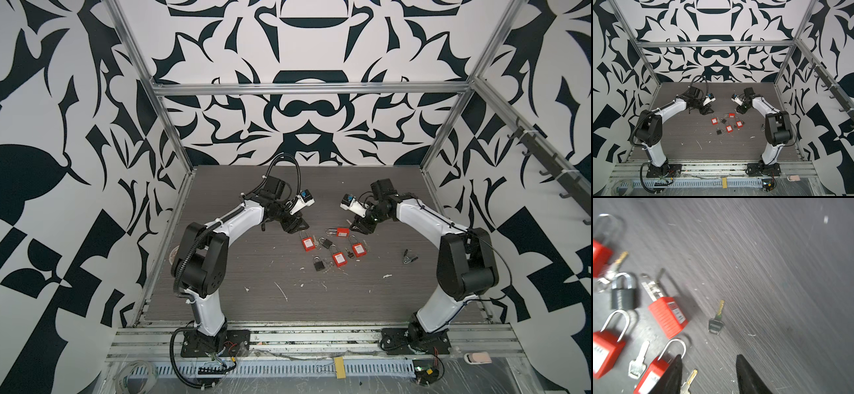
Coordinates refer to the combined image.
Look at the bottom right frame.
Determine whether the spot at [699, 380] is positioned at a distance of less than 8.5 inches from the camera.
Yes
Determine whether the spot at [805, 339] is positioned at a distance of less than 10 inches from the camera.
Yes
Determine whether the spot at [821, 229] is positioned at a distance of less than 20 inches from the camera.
Yes
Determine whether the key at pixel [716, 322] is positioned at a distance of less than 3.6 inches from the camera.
No
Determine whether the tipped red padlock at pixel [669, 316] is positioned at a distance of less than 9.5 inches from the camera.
Yes
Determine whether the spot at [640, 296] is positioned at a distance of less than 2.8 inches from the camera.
No
